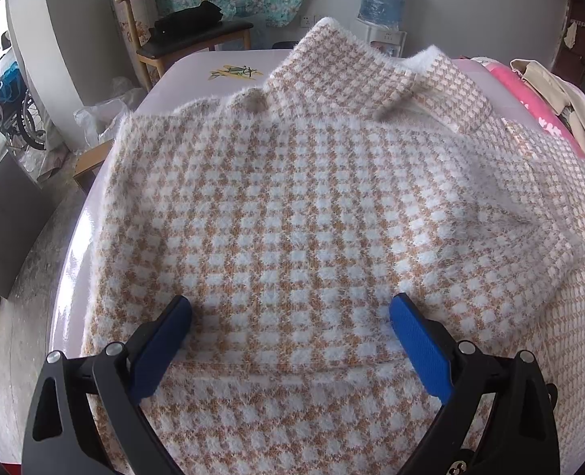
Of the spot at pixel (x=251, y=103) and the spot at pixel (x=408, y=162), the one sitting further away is the spot at pixel (x=251, y=103).
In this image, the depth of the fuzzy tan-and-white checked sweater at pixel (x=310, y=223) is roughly 0.127 m.
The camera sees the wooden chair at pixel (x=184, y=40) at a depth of 0.610 m.
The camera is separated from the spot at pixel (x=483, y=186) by 0.134 m.
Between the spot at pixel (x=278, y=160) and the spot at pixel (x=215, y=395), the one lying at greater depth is the spot at pixel (x=278, y=160).
